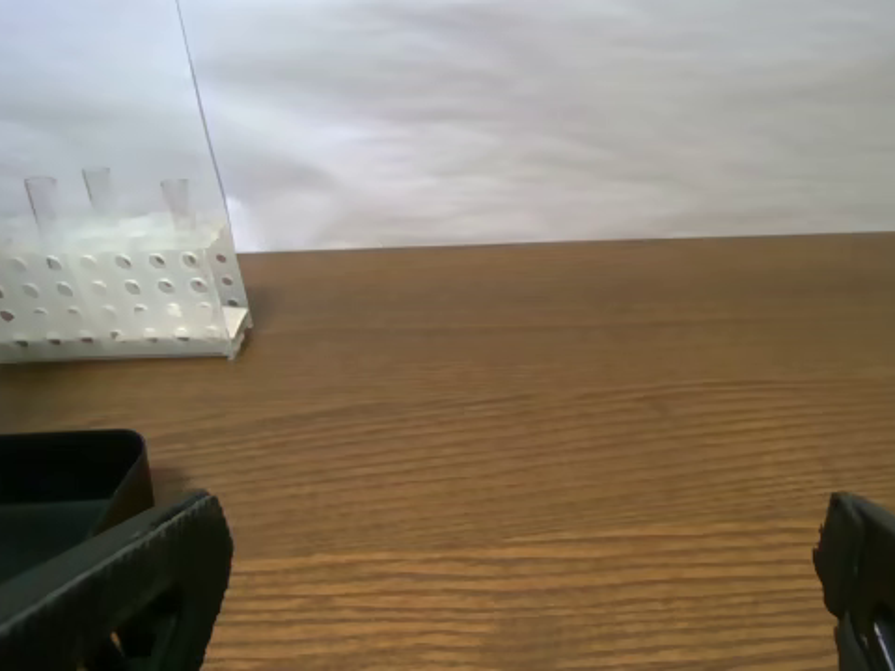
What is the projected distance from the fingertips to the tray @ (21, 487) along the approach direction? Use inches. 5.3
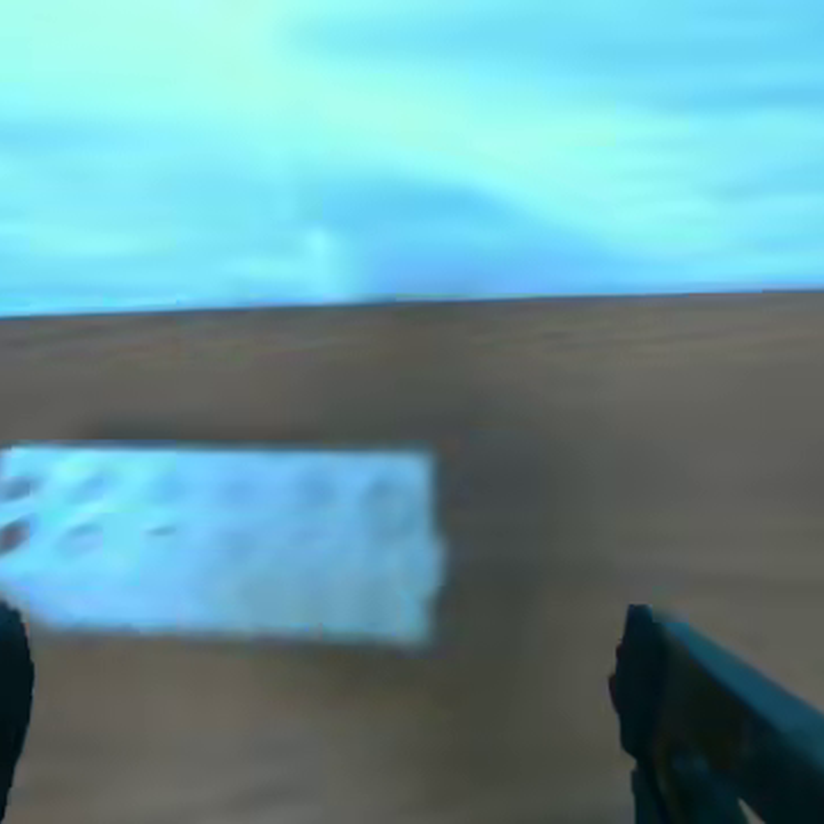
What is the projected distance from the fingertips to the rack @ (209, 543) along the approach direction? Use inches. 5.6
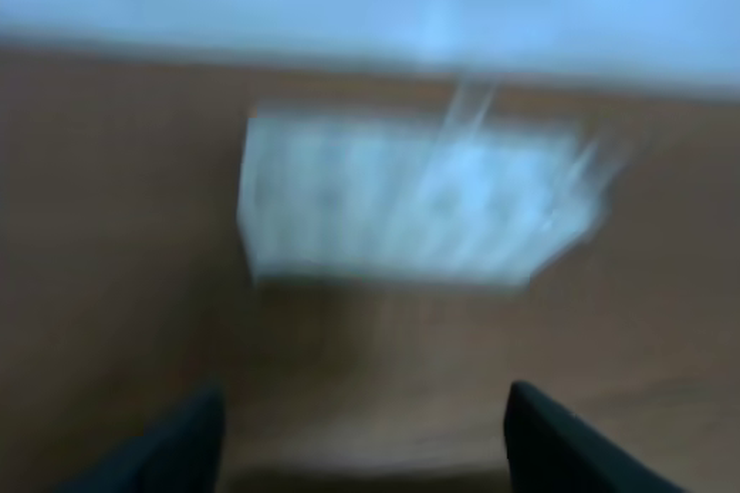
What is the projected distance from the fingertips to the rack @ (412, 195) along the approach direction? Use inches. 5.7
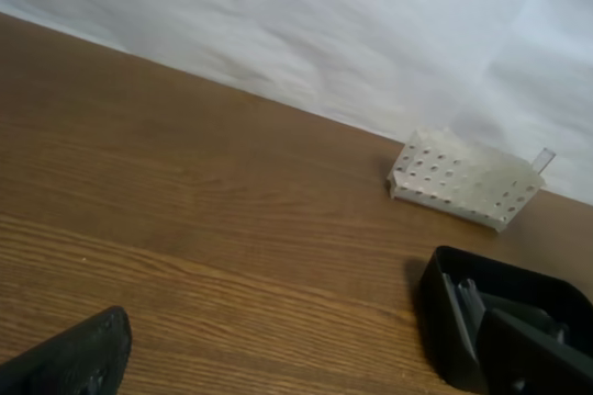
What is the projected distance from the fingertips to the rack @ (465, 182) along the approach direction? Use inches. 14.4
